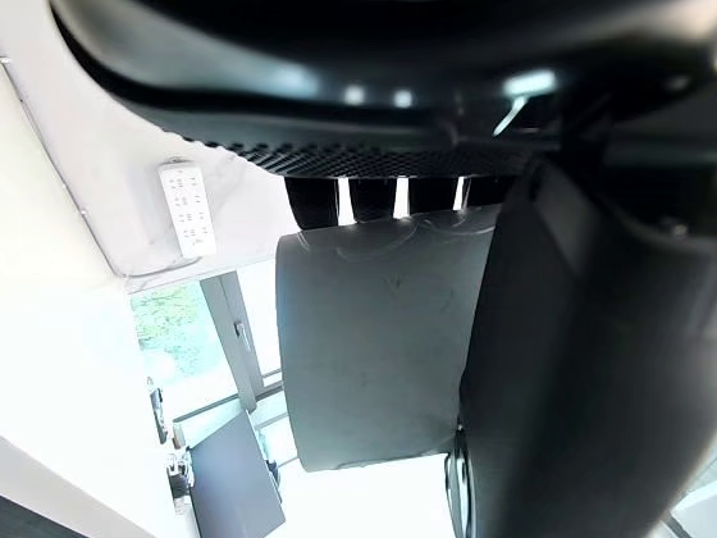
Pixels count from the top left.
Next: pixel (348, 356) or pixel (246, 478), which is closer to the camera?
pixel (348, 356)
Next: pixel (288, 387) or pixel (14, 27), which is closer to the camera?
pixel (288, 387)
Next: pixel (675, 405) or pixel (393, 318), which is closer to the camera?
pixel (675, 405)
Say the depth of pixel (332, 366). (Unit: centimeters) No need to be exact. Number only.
9
